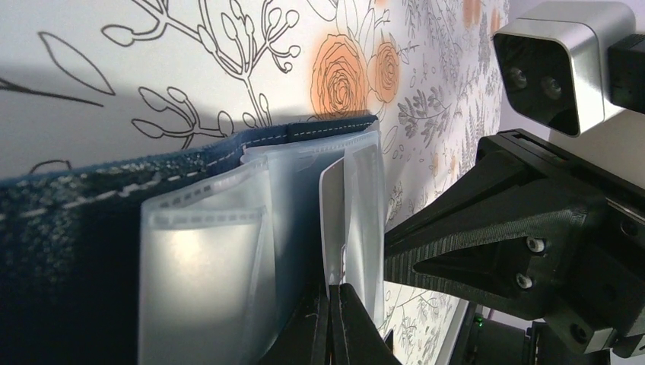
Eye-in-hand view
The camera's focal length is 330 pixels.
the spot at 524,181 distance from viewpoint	14.7 centimetres
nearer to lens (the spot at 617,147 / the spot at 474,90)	the spot at 617,147
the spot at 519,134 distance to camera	17.4 centimetres
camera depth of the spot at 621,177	13.1 centimetres
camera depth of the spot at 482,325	41.1 centimetres
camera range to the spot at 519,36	12.2 centimetres
